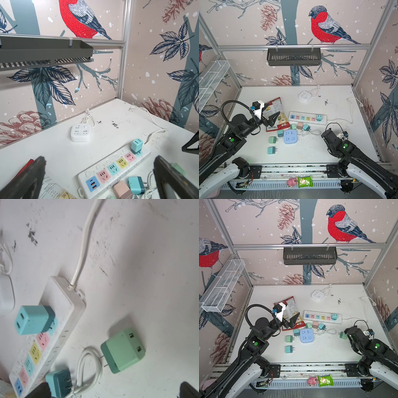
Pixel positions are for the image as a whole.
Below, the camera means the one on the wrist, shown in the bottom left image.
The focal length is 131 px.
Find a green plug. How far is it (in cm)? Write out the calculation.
Pixel: (123, 350)
Edge pixels: (106, 360), (140, 340)
Apparent size = √((140 − 106)² + (360 − 340)²) = 39 px
True size ≈ 5.1 cm
Distance from the camera = focal length × true size / apparent size = 131 × 5.1 / 39 = 17.1 cm
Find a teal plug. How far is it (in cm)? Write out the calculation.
Pixel: (34, 319)
Edge pixels: (34, 305), (35, 334)
Apparent size = √((35 − 34)² + (334 − 305)²) = 29 px
True size ≈ 4.5 cm
Distance from the camera = focal length × true size / apparent size = 131 × 4.5 / 29 = 20.3 cm
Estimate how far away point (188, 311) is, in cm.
14.4
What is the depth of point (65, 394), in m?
0.24
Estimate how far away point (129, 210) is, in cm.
17.4
